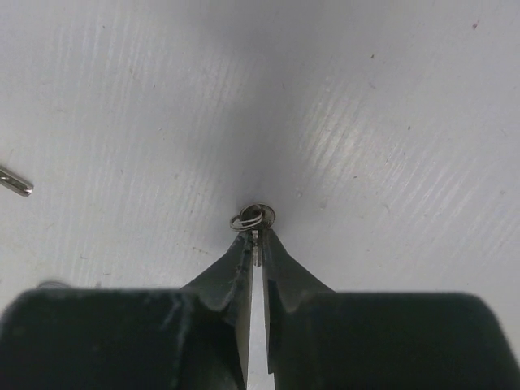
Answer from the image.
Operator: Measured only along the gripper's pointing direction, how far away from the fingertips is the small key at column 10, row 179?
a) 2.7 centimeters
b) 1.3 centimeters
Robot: b
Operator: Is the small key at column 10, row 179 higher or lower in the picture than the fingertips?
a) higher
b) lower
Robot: a
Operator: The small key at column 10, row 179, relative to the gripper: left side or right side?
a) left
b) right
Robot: a
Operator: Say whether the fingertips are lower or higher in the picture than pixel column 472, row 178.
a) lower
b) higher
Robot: a
